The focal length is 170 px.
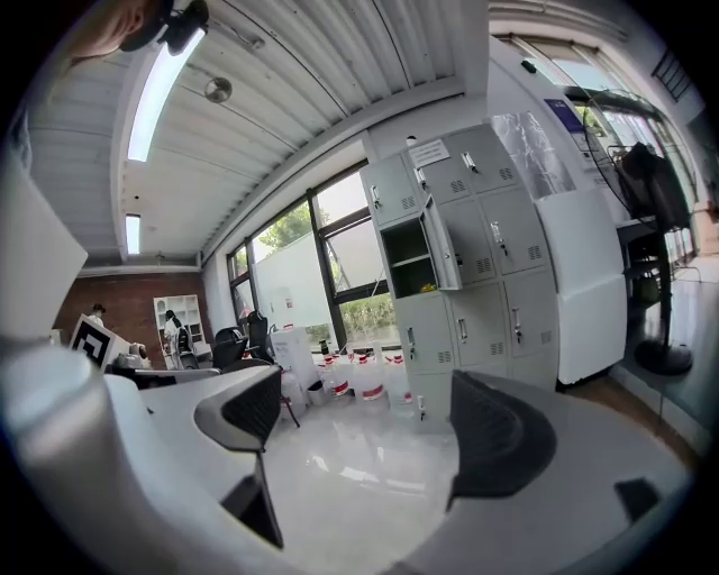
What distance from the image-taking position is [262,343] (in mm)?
1927

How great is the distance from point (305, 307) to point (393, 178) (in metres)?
1.958

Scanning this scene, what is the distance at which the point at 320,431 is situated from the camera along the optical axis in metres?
1.147

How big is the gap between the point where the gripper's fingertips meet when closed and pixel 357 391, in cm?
148.4

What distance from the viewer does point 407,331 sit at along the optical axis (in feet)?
3.089

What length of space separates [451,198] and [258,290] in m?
3.118

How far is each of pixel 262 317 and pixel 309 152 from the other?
2126 mm

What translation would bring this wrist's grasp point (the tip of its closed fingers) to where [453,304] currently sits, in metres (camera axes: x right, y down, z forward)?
(0.483, 0.039, 0.719)

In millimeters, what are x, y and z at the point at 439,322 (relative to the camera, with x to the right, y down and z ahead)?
(417, 192, 859)

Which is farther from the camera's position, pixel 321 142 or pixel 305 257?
pixel 305 257

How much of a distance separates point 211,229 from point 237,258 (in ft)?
2.653

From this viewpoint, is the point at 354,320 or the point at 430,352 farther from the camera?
the point at 354,320

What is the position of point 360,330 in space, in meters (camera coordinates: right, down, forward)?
(-0.028, 0.517, 1.978)

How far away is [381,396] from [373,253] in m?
1.417

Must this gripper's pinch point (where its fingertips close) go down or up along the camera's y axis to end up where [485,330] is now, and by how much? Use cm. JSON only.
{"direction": "down", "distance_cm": 17.2}

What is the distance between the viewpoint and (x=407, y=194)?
0.896 metres

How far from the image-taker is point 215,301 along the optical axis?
3051 mm

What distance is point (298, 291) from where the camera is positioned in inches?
92.30

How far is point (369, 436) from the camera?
1.030m

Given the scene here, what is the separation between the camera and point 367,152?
1420 millimetres

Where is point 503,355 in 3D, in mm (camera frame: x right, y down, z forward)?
(748, 361, 709)

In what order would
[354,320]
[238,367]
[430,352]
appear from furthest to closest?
[354,320], [238,367], [430,352]

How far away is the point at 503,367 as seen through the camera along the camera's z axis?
706mm

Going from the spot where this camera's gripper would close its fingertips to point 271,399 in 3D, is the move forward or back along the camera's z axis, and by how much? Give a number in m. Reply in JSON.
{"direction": "back", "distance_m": 0.036}

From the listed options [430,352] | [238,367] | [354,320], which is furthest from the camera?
[354,320]

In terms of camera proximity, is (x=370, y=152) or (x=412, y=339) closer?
(x=412, y=339)

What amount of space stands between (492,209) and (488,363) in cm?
81.4
